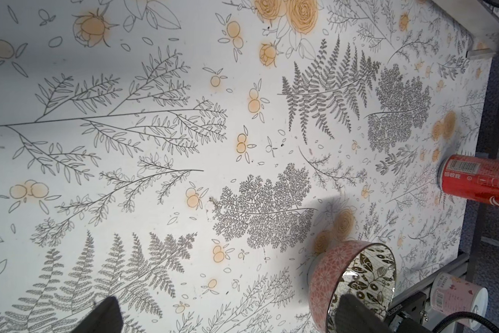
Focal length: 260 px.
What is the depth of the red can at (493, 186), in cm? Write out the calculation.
Actual span ≈ 6.2 cm
Edge pixels: (491, 204), (498, 160)
Span in the image = √((498 − 491)² + (204 − 160)²) = 45 px
Depth = focal length × actual span ÷ span in the image = 260 × 6.2 ÷ 45 = 35.8 cm
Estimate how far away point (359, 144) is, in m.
0.32
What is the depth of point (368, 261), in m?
0.31
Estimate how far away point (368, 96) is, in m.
0.31
